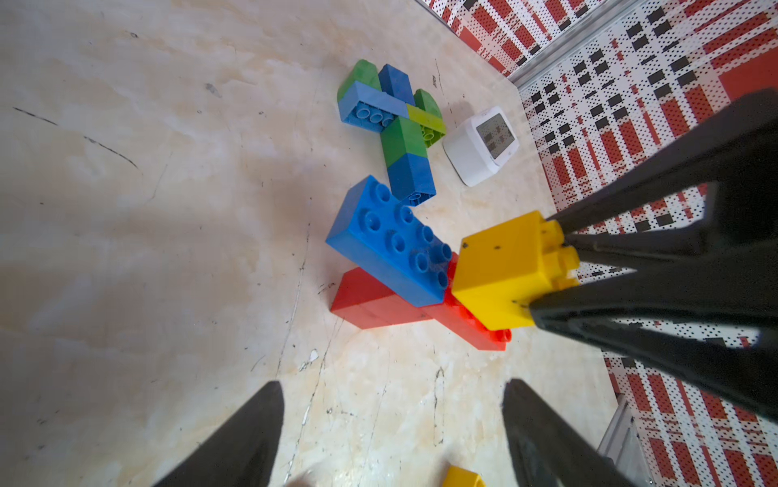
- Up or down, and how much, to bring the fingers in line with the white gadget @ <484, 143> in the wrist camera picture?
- 3.4 centimeters up
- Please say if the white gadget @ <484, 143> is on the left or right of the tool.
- right
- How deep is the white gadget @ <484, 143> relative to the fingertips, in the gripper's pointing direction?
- 30.3 centimeters
